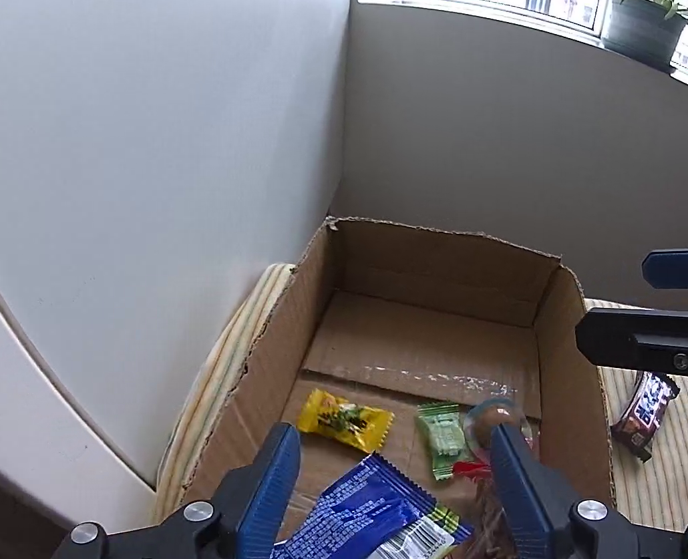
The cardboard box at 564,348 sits 22 centimetres from the camera.
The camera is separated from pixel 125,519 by 14 centimetres.
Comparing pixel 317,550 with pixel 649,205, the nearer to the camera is pixel 317,550.
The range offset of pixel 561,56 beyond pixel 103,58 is 39 centimetres.
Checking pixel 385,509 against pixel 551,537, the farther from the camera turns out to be pixel 385,509.
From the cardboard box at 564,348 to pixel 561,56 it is 54 centimetres.
